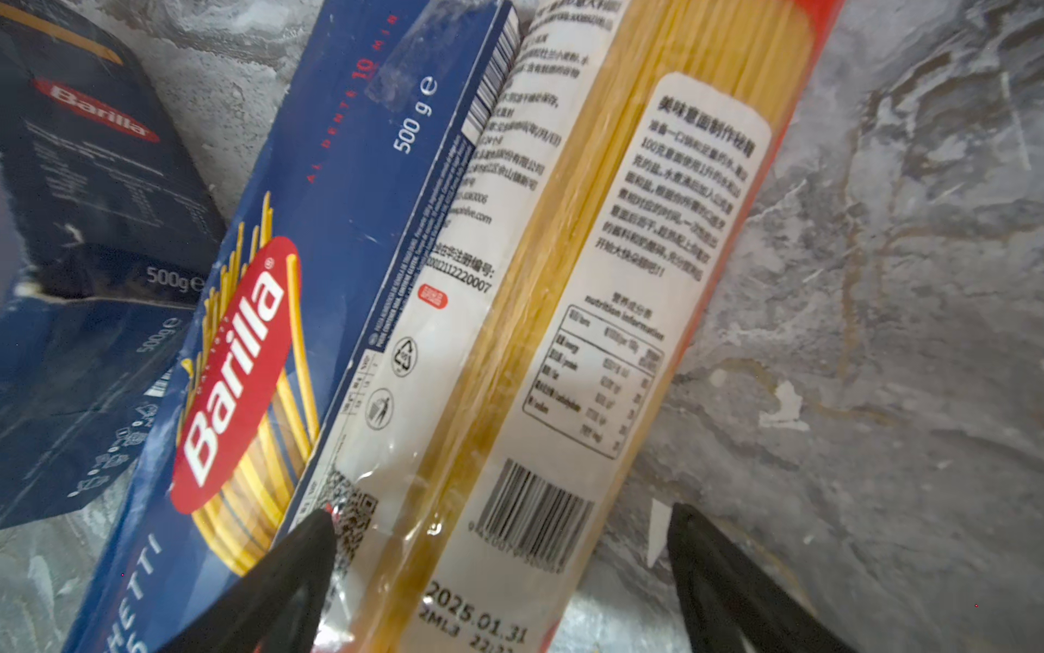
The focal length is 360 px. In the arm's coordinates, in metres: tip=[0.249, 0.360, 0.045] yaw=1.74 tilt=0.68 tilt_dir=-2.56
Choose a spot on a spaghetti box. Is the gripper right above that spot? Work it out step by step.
Spaghetti box: pixel (316, 226)
Where the gripper would land: (493, 527)
Offset right in the picture ≈ -0.051 m
Offset up in the picture ≈ 0.078 m
Picture right, in the arm's axes = (cos(yaw), sin(yaw)) = (cos(1.74), sin(1.74)) = (-0.168, 0.986)
Picture up, in the arm's axes = (-sin(yaw), cos(yaw)) = (-0.986, -0.168)
Move = offset right × picture right + offset up × picture up = -0.051 × (-0.168, 0.986) + 0.078 × (-0.986, -0.168) = (-0.068, -0.063) m
Target = tip + move = (0.249, 0.360) + (-0.068, -0.063) = (0.181, 0.297) m
Distance to move = √((-0.068)² + (-0.063)²) = 0.093 m
Lined up (within 0.02 m)? 0.093 ≥ 0.02, so no
